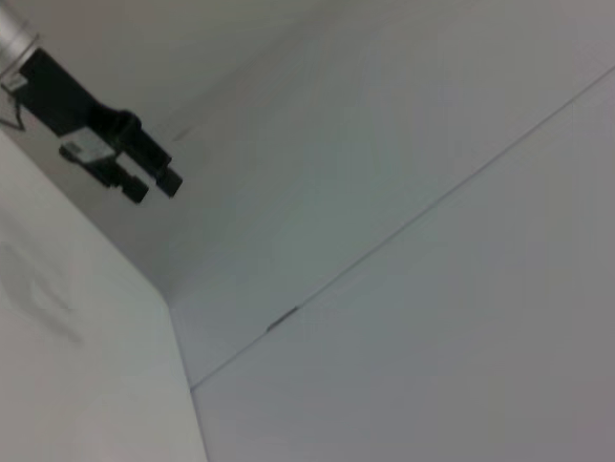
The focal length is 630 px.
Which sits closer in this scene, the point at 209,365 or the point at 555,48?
the point at 209,365

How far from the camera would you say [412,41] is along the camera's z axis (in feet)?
3.533

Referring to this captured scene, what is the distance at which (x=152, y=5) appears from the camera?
1142 millimetres

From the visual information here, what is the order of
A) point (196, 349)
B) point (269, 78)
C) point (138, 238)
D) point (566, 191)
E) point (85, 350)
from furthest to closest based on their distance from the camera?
point (269, 78), point (138, 238), point (196, 349), point (566, 191), point (85, 350)

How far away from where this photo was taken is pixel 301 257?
2.616 feet

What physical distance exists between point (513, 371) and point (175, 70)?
0.923m

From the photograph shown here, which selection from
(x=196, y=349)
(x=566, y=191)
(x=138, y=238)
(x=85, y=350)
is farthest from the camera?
(x=138, y=238)

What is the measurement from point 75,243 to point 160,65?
1.964 ft

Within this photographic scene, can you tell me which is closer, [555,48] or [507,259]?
[507,259]

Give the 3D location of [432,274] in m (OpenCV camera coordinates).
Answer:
(0.131, 0.046, 0.666)

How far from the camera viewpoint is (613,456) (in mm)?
448

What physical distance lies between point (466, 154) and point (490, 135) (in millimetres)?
39

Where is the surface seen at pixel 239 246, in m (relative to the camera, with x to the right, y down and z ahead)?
(-0.094, 0.021, 0.885)

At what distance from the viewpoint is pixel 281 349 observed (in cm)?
69.6

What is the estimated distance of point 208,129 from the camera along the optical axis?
123.4cm

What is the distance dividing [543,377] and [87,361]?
1.250 ft

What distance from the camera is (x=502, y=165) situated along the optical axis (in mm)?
736

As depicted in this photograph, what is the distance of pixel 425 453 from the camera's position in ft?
1.715

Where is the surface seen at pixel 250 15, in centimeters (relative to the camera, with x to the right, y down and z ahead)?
(-11.2, -42.3, 125.0)

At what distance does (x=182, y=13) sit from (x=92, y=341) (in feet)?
2.548

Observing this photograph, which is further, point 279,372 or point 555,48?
point 555,48

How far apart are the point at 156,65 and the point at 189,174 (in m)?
0.241

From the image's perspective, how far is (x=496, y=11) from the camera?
3.302 feet
